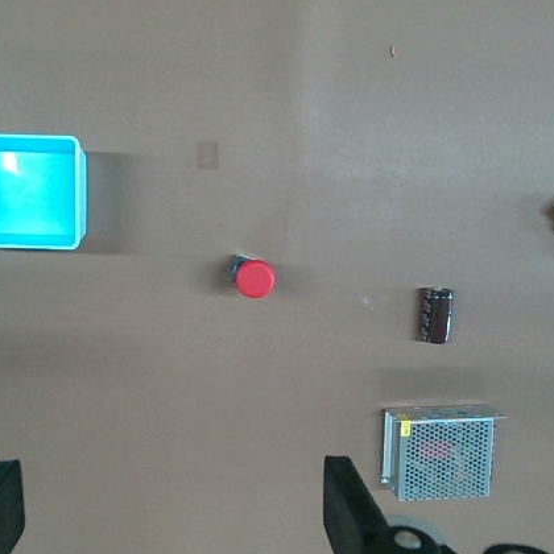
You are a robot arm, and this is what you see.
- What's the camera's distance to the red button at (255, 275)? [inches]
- 20.0 inches
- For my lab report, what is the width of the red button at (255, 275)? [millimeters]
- 39 millimeters
